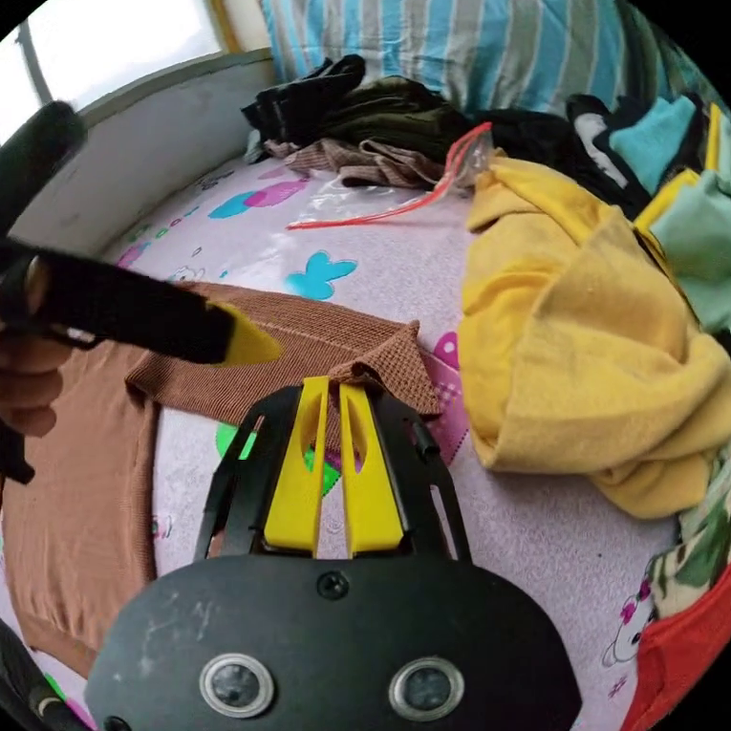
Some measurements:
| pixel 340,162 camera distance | 49 cm. |
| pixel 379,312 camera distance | 32 cm. |
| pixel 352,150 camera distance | 49 cm. |
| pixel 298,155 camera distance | 53 cm. |
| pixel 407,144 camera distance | 45 cm. |
